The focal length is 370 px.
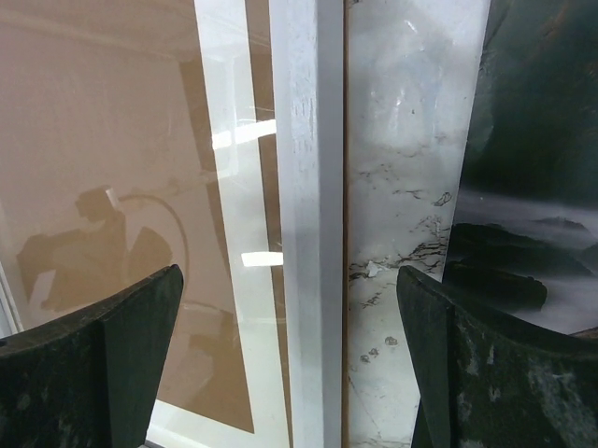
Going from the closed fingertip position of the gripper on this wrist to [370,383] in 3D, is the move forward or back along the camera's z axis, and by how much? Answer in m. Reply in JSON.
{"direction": "forward", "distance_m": 0.035}

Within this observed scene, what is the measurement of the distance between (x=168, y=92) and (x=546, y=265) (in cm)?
17.7

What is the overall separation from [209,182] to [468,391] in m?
0.143

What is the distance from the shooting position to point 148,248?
219mm

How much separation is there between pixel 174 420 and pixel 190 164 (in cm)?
19.6

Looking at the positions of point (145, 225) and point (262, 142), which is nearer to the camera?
point (262, 142)

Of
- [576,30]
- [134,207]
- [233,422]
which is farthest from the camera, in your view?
[233,422]

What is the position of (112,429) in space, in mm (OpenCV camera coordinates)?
(-50, 54, 96)

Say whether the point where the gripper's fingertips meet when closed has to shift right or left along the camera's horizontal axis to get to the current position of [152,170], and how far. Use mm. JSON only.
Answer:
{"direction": "left", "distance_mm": 74}

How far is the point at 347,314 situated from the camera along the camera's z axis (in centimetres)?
17.6

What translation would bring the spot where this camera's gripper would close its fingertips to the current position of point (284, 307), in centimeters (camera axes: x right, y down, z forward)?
(-0.3, 2.2, 4.0)

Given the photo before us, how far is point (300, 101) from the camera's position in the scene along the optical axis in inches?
5.10

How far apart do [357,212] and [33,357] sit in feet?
0.390

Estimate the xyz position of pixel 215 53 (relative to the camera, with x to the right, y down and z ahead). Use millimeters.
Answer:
(-38, -76, 159)

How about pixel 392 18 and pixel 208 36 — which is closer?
pixel 392 18

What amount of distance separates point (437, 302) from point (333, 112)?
0.247ft

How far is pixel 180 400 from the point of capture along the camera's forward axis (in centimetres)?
25.5

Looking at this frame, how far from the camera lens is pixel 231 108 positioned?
16.4 cm

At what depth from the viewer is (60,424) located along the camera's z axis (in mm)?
76

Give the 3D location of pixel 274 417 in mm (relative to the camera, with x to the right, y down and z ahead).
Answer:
(-17, 116, 221)

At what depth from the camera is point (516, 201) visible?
0.128m

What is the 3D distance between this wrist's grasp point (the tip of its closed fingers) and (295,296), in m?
0.018

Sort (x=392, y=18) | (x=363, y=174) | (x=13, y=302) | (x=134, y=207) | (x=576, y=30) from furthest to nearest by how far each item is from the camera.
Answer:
(x=13, y=302), (x=134, y=207), (x=363, y=174), (x=392, y=18), (x=576, y=30)

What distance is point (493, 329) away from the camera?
0.080 m

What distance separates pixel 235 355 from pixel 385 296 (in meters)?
0.102

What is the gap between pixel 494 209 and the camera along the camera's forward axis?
0.434 ft

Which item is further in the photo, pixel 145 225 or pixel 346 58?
pixel 145 225
